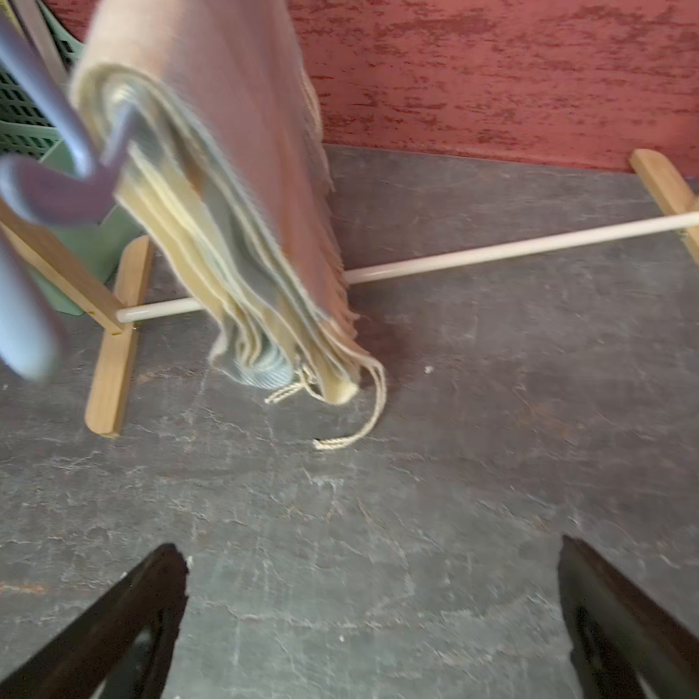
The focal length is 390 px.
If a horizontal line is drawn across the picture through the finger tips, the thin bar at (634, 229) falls above it.
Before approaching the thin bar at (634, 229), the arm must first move 26.2 cm right and 0.9 cm up.
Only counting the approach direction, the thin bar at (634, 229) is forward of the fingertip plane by 33.2 cm.
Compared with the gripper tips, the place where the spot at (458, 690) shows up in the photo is lower.
